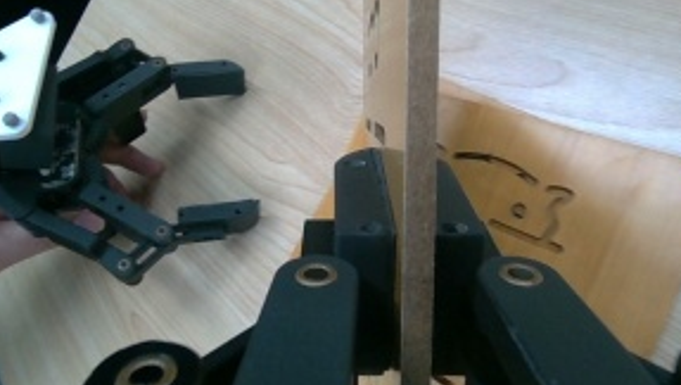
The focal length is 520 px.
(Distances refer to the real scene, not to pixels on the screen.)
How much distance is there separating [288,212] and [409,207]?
7.78 inches

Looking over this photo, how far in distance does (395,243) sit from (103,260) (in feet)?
0.665

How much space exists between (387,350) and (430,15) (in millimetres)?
50

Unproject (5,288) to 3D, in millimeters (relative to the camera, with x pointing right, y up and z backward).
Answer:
(-271, -78, -423)

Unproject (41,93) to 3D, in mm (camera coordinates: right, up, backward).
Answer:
(-132, 44, -226)

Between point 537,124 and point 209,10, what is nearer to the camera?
point 537,124

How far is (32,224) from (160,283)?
0.088 m

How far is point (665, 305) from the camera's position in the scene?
157 millimetres

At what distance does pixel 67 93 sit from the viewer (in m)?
0.267

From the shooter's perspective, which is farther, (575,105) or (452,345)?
(575,105)

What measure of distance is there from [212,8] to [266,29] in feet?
0.211

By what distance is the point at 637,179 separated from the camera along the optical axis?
0.553ft

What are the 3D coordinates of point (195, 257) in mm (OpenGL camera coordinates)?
(-82, -37, -297)

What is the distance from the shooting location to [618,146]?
0.177 meters

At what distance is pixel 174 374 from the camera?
0.189 ft

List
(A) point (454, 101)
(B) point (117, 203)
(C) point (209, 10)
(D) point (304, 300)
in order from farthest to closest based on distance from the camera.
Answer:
(C) point (209, 10)
(B) point (117, 203)
(A) point (454, 101)
(D) point (304, 300)

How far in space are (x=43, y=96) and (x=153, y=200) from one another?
0.116 meters

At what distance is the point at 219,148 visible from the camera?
308 millimetres

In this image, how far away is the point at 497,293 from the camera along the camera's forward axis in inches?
2.74

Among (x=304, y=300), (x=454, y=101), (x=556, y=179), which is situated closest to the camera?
(x=304, y=300)

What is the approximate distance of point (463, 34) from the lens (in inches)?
8.97

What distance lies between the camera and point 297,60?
0.945ft

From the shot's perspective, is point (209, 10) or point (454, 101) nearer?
point (454, 101)
